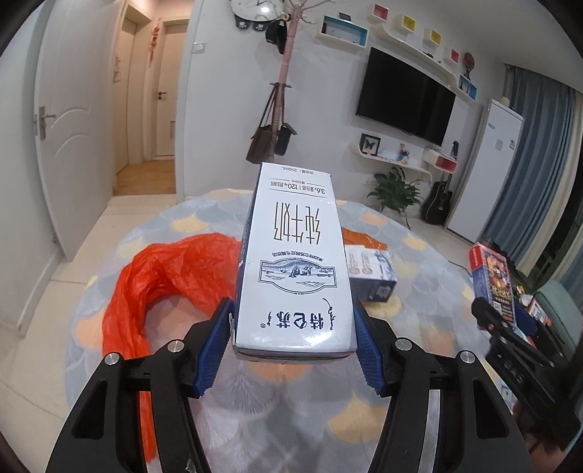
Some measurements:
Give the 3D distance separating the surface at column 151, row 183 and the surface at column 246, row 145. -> 4.1 feet
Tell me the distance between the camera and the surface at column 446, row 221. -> 7.6 feet
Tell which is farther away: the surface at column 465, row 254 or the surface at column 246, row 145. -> The surface at column 465, row 254
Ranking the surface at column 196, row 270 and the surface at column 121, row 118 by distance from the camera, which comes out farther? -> The surface at column 121, row 118
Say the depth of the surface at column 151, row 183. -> 6.8 feet
